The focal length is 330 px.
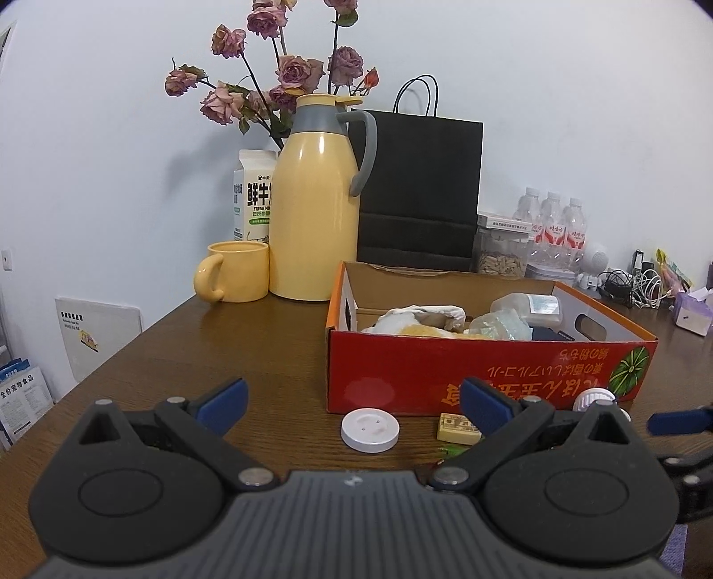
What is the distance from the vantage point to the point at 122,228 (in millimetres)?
732

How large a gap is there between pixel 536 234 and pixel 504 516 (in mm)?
741

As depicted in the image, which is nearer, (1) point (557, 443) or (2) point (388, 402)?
(1) point (557, 443)

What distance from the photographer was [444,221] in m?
0.59

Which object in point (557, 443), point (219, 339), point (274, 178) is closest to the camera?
point (557, 443)

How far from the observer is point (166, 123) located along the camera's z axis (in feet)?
2.13

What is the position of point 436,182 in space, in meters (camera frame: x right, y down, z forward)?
(0.151, -0.213, 0.578)

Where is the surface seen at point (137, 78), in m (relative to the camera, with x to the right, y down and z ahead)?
(-0.586, -0.590, 0.605)

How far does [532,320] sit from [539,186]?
1.525 feet

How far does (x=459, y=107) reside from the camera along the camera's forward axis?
626mm

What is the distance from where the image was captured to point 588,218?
0.68 m

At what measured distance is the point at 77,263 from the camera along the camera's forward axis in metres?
0.77

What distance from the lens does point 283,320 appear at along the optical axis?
1.375ft

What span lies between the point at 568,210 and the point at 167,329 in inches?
32.98

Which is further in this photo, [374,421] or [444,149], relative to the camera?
[444,149]

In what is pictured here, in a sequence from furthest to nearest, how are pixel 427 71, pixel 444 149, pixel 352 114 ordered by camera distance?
1. pixel 427 71
2. pixel 444 149
3. pixel 352 114

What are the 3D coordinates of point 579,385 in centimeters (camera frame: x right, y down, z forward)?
(19.9, 7.8, 23.9)

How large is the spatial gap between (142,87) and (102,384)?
2.661 ft

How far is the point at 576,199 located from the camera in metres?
0.64

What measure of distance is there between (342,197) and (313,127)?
0.12 m

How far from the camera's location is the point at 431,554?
1.54 inches

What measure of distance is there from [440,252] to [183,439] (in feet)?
1.94

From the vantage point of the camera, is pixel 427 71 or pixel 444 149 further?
pixel 427 71
